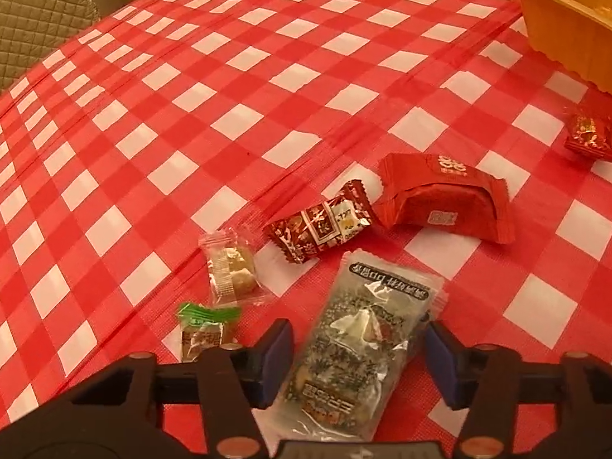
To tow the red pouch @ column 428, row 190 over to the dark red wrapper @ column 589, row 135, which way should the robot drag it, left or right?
Right
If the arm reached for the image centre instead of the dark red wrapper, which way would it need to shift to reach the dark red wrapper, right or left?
Right
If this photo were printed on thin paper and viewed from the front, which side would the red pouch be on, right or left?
Right
